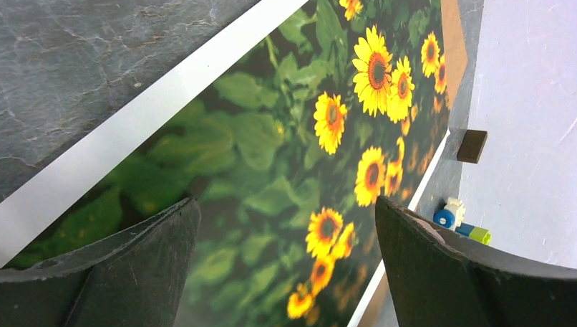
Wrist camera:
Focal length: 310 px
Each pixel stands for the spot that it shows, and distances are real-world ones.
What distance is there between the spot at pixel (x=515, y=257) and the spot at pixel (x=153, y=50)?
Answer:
Looks like 14.3 cm.
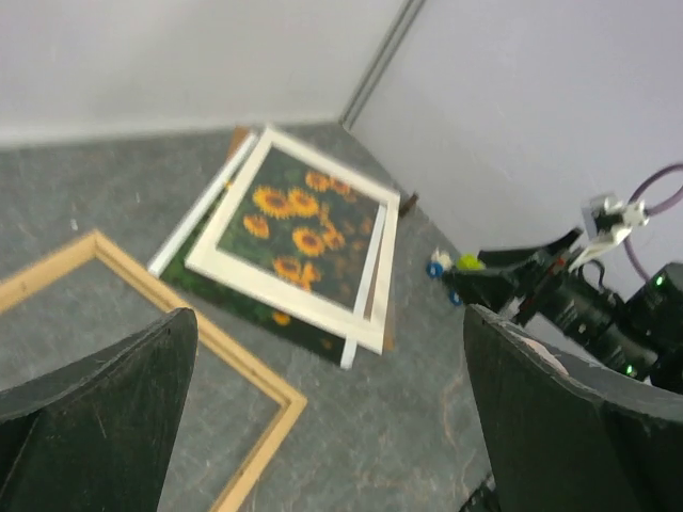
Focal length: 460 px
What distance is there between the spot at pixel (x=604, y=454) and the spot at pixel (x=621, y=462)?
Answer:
Looks like 0.4 cm.
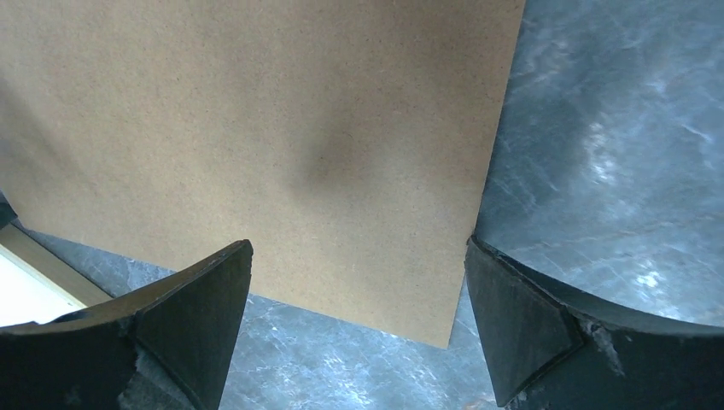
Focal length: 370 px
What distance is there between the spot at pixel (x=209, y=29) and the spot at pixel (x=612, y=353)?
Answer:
Looks like 15.9 cm.
